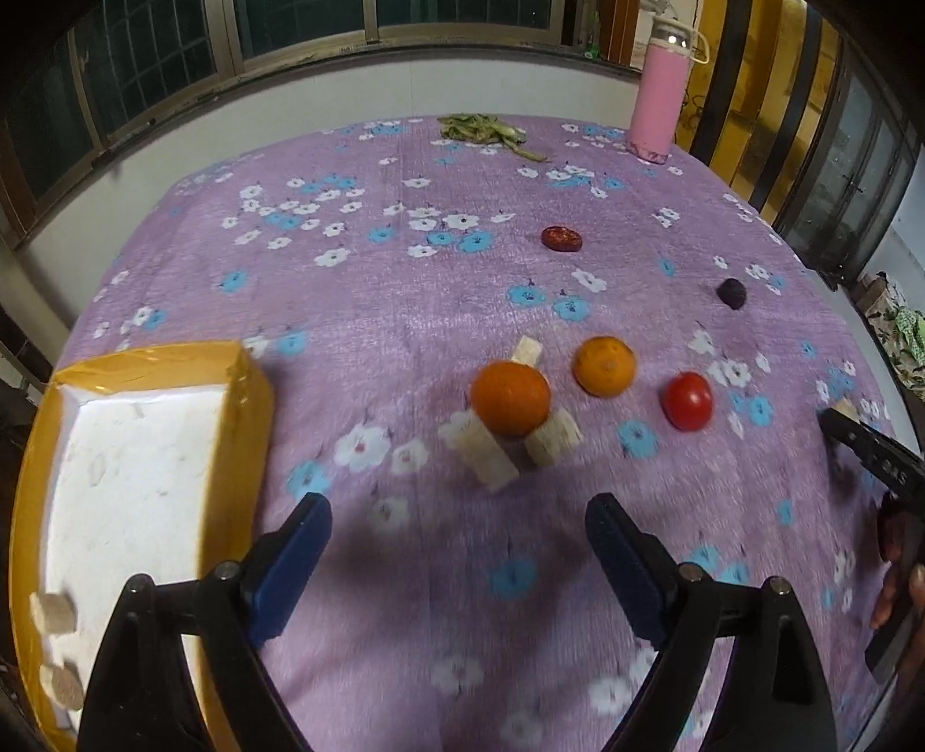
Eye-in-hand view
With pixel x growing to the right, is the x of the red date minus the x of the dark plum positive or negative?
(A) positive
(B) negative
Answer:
B
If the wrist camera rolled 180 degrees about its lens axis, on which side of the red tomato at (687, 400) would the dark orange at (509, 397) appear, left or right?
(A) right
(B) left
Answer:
A
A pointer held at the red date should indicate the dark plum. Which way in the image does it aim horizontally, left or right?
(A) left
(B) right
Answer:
B
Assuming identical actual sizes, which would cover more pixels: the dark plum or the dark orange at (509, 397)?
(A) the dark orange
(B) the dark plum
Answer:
A
